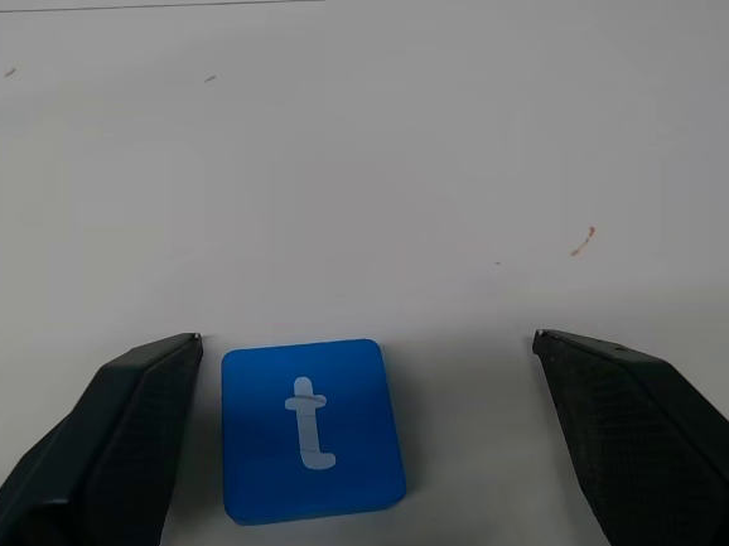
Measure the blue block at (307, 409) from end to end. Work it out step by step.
Real size ≈ 3.1 cm
Opposite edges: (302, 344), (316, 516)
Size in pixels = √((316 - 302)² + (516 - 344)²) = 173 px
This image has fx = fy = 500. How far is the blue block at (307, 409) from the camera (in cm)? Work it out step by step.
Depth = focal length × real size / size in pixels = 500 × 3.1 / 173 = 9.0 cm
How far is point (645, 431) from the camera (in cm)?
6.8
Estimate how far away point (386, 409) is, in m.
0.092
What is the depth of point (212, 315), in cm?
11.2
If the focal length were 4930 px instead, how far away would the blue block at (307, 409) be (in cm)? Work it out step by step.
Depth = focal length × real size / size in pixels = 4930 × 3.1 / 173 = 88.3 cm
